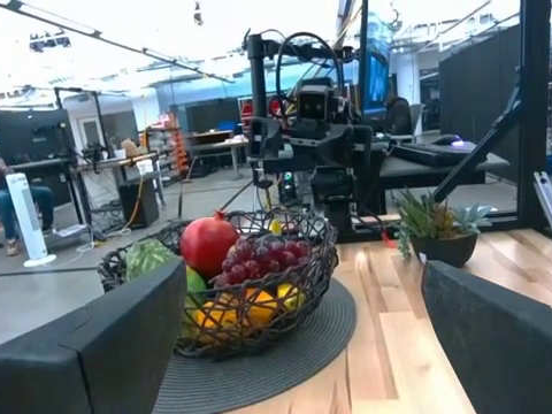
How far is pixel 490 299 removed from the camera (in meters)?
0.079

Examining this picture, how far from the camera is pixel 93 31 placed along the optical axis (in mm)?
3815

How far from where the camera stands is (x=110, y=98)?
410.0cm

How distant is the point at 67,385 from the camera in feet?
0.175

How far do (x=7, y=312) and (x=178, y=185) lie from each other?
2.299m

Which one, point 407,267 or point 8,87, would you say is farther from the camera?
point 8,87

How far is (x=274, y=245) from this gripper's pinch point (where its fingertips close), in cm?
28.0

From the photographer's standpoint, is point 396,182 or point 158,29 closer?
point 396,182

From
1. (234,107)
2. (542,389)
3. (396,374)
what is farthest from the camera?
(234,107)

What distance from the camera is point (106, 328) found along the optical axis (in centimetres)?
6.5

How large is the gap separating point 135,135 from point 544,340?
4511 millimetres

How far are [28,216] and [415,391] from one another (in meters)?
3.516

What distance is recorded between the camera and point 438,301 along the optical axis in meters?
0.098

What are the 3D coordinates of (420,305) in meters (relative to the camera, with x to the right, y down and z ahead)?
(0.153, 0.104, 0.394)

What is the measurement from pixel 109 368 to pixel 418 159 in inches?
22.69

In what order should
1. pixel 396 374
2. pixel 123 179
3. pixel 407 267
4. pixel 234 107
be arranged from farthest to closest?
pixel 234 107 > pixel 123 179 > pixel 407 267 > pixel 396 374

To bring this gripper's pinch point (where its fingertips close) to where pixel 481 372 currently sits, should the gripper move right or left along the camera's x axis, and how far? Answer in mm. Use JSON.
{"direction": "right", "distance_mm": 36}

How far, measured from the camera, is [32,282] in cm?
256.6

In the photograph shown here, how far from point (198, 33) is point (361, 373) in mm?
4327

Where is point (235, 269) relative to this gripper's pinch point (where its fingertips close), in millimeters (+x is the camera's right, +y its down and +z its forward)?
(-50, 42, 261)

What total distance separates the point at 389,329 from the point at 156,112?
4.381m

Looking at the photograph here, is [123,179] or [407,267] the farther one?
[123,179]

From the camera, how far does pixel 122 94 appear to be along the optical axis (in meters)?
4.141

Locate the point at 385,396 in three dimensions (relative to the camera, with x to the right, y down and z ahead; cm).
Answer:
(8.5, 14.8, 28.8)

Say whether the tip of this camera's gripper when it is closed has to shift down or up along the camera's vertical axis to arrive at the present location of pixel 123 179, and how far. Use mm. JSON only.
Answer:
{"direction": "up", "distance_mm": 284}

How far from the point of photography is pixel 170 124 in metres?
4.175

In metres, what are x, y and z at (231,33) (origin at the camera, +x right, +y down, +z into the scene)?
(-0.482, -1.873, 4.028)
